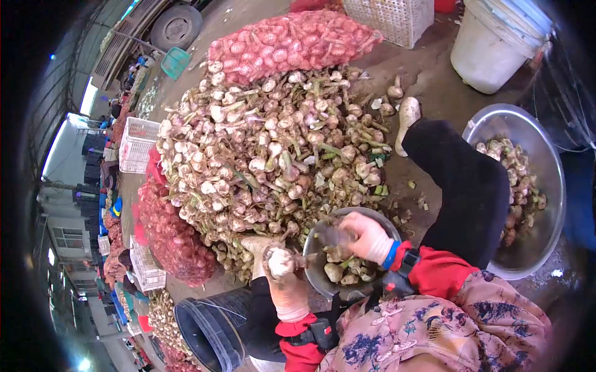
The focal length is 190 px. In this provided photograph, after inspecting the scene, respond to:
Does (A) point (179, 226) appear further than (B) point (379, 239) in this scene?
Yes

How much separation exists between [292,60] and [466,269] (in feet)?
2.65

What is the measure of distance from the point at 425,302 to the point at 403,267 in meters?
0.09

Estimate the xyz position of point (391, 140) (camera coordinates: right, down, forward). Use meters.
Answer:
(0.293, -0.197, 0.685)

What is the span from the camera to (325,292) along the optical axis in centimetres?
58.0

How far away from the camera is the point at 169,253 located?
0.73m

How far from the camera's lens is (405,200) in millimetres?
649

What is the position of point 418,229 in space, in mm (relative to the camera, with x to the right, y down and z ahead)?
(380, 142, 631)

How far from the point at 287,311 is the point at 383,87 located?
858 millimetres

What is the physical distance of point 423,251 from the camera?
323mm

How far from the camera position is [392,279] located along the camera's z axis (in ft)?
1.04

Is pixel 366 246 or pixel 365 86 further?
pixel 365 86

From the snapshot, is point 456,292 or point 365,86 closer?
point 456,292

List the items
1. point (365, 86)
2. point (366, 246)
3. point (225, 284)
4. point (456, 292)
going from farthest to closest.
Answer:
point (225, 284) → point (365, 86) → point (366, 246) → point (456, 292)

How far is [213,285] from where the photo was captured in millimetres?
1034

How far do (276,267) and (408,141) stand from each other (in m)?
0.49

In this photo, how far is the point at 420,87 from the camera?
65.4cm

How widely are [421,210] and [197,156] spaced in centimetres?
79.6

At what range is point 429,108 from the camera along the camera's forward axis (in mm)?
670

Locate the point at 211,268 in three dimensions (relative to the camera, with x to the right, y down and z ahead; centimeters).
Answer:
(-54.2, 40.1, 83.9)

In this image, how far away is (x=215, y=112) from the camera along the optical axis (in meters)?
0.55

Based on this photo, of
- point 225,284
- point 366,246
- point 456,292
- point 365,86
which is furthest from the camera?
point 225,284

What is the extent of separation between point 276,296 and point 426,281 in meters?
0.29
